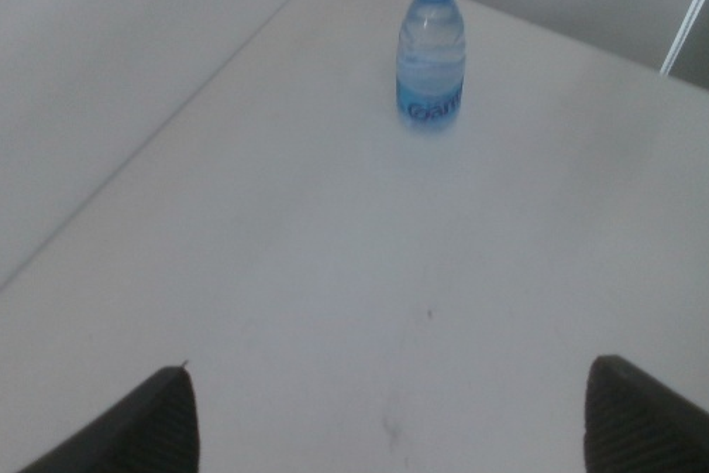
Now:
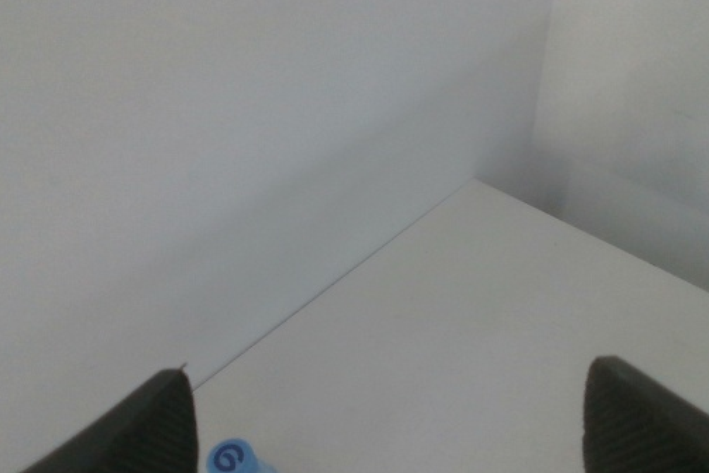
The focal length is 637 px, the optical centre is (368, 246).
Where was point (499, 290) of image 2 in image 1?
[378, 74]
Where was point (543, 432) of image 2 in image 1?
[432, 208]
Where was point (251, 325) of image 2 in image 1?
[114, 149]
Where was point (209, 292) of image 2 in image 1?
[51, 116]
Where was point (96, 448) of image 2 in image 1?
on the gripper
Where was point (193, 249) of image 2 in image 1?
[14, 64]
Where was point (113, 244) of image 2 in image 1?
out of view
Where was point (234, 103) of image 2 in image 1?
out of view
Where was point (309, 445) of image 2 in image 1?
[202, 260]
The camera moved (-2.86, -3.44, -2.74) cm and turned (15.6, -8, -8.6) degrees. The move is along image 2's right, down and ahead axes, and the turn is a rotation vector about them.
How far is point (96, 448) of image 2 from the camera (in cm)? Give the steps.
In image 1: it moves with the camera, so can't triangulate
Estimated depth ≈ 8.7 cm
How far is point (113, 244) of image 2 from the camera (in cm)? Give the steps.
In image 1: out of view, so can't triangulate
Estimated depth ≈ 52.2 cm
